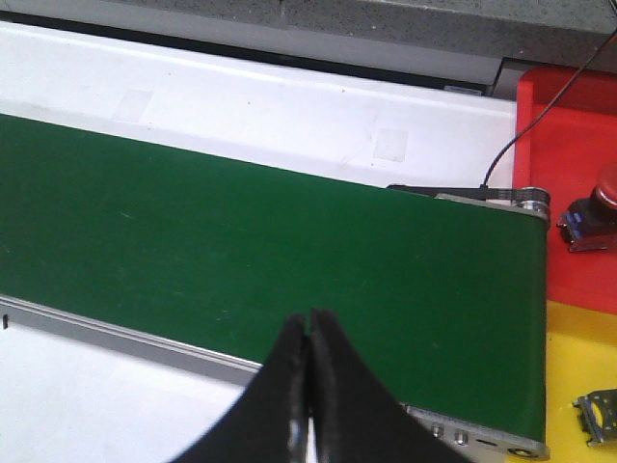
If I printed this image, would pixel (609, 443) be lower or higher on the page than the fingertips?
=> lower
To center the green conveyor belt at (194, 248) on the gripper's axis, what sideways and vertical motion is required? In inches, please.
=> left by 3.2 in, then down by 2.5 in
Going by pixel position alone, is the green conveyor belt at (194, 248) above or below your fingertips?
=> above
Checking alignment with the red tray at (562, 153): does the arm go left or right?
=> right
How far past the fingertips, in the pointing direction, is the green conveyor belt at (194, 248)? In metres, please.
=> approximately 0.206 m
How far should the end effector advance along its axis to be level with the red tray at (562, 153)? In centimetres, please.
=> approximately 34.8 cm
